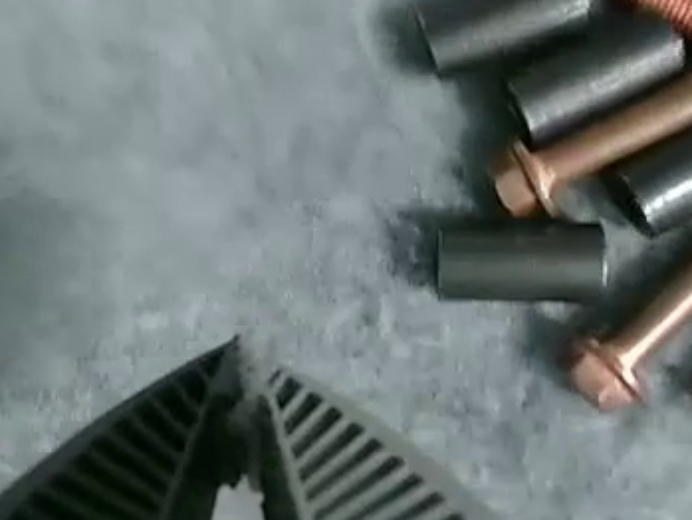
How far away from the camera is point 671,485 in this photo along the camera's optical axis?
0.646 feet

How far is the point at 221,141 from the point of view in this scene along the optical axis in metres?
0.203

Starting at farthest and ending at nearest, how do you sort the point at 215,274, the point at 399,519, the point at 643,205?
the point at 215,274 → the point at 643,205 → the point at 399,519

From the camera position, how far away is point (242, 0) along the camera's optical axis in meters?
0.201

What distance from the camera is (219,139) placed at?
0.203 metres

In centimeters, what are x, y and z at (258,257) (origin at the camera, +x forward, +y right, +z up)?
(20.3, -2.0, 0.1)

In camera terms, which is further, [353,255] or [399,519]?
[353,255]

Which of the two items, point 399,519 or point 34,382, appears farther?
point 34,382

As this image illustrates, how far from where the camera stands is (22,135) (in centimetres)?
20.6

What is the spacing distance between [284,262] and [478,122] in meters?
0.053

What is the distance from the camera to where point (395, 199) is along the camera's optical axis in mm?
200

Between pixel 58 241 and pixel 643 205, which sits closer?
pixel 643 205

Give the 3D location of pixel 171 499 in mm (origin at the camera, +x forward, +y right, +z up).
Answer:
(100, -19, -27)

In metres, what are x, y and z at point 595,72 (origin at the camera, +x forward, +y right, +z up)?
(0.182, 0.050, 0.037)

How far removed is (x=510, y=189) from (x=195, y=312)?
0.076 m

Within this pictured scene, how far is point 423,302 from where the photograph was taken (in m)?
0.201

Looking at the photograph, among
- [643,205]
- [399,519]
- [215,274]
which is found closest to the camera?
[399,519]

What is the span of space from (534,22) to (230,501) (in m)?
0.124

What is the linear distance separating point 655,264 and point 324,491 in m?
0.121

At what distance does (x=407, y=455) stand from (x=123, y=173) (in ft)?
0.403

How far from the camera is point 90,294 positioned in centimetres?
20.6

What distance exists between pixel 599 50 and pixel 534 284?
4.8 centimetres

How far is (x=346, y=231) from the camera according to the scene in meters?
0.201
